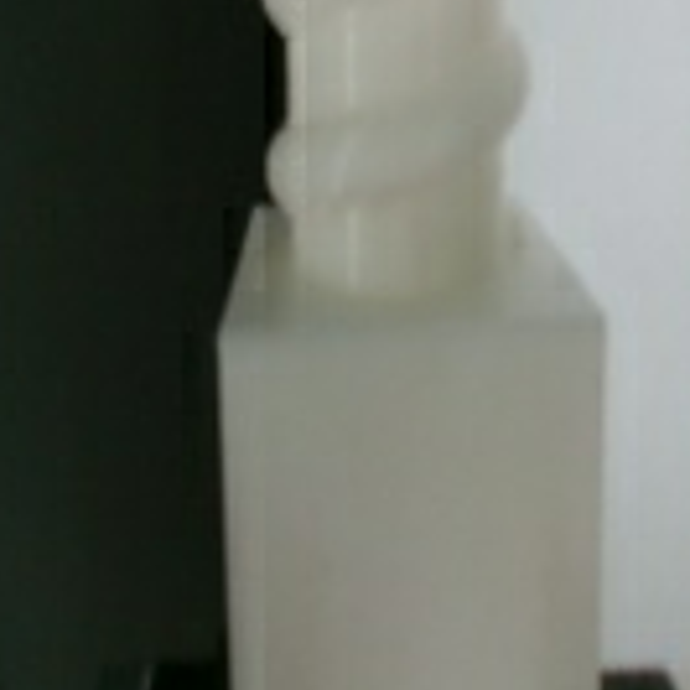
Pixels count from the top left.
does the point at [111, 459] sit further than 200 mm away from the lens Nope.
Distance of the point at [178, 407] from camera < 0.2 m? Yep.
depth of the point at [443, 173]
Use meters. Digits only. 0.066
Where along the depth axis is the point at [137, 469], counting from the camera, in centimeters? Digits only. 10.5
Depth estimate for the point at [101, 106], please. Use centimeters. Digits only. 9.9
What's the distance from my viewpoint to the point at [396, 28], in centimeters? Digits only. 6.4
